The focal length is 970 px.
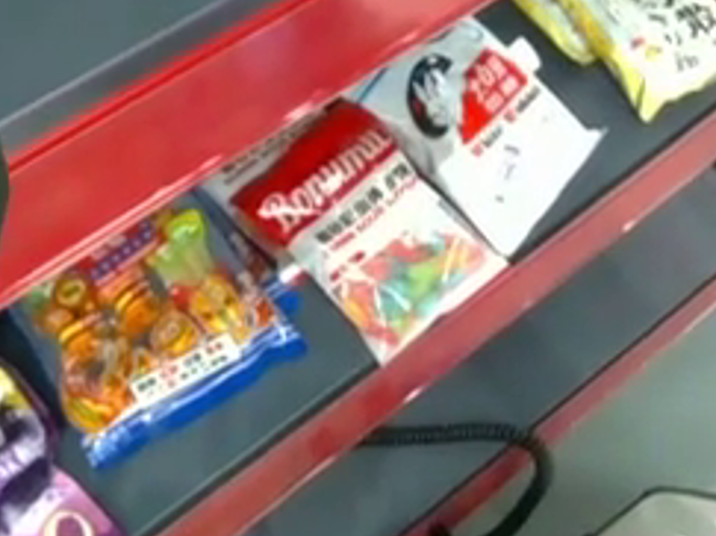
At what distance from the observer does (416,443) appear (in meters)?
1.097

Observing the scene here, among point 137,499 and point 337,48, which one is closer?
point 337,48

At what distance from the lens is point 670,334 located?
47.50 inches

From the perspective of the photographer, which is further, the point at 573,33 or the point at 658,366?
the point at 658,366

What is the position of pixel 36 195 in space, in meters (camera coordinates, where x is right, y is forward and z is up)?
(-0.095, 0.282, 0.021)

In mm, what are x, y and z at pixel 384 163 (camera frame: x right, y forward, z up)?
(19, 724, 78)

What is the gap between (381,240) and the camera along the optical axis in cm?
71.3

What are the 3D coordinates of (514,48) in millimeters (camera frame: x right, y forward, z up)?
(129, 798, 182)

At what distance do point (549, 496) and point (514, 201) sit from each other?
536 mm

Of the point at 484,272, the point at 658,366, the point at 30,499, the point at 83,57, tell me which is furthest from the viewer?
the point at 658,366

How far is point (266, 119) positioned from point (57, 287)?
1.346 feet

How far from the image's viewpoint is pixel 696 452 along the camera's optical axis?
1.220 m

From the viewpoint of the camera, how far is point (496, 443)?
43.52 inches

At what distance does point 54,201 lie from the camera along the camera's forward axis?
0.287 metres

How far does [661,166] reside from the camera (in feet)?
2.657

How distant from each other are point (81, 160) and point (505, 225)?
0.500m

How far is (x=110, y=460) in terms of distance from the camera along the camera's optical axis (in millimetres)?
640

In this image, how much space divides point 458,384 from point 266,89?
0.853 meters

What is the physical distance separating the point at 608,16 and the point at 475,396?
47.8 centimetres

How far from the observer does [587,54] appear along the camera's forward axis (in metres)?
0.828

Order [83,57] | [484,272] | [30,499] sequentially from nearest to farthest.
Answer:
[83,57], [30,499], [484,272]

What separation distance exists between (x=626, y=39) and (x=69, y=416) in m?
0.538

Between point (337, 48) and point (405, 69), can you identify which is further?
point (405, 69)
